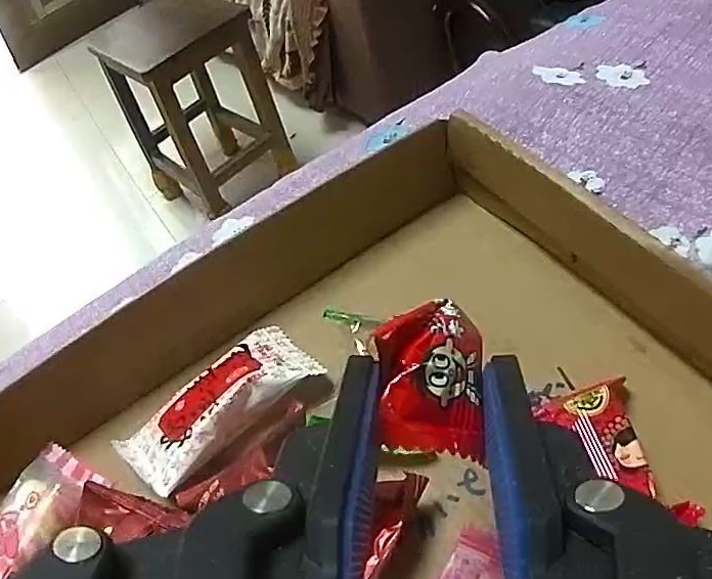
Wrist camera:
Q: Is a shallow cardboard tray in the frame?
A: yes
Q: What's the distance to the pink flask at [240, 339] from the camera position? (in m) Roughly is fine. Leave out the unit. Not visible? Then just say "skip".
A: skip
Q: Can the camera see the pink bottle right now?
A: no
